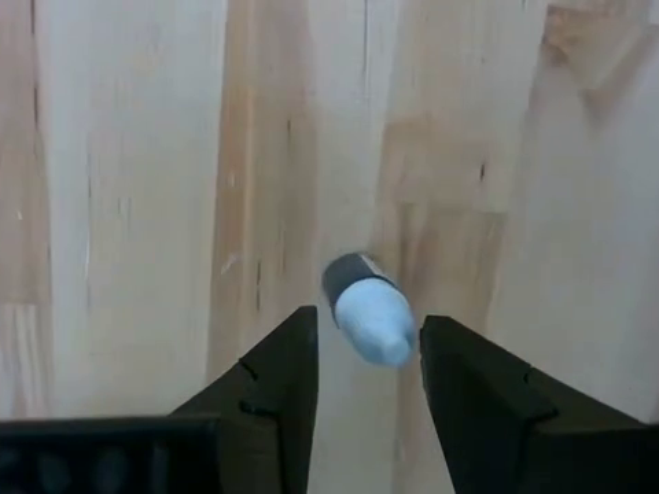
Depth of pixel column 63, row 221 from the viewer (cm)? That's 12.1cm.
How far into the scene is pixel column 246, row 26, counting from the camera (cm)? 11.7cm or so.
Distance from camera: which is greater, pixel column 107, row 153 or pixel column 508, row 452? I think pixel column 107, row 153.
